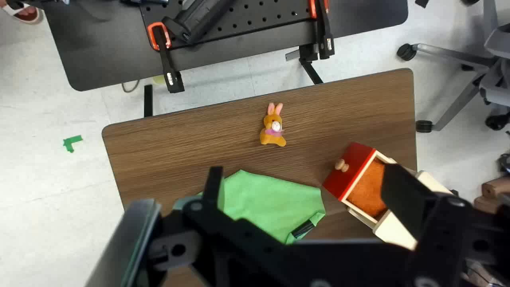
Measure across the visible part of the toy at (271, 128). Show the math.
Real size ≈ 7.6 cm
Edges: (269, 103), (273, 143)
Size in the image = sqrt((273 - 269)^2 + (143 - 103)^2) = 40 px
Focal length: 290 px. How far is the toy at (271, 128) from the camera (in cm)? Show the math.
Distance from the camera = focal length * real size / size in the image = 290 * 7.6 / 40 = 55.1 cm
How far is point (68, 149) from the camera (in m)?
1.199
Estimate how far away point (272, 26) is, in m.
0.532
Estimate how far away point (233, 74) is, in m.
1.233
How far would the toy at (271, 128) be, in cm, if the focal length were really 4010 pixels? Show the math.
Distance from the camera = focal length * real size / size in the image = 4010 * 7.6 / 40 = 761.9 cm
